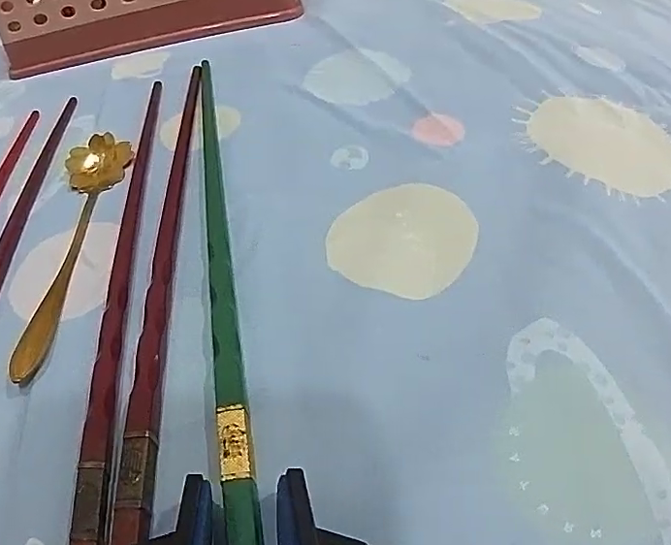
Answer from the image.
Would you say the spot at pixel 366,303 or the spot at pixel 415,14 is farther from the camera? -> the spot at pixel 415,14
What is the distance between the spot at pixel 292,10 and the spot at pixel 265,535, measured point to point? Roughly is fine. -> 29 cm
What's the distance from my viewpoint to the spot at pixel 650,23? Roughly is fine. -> 29 cm
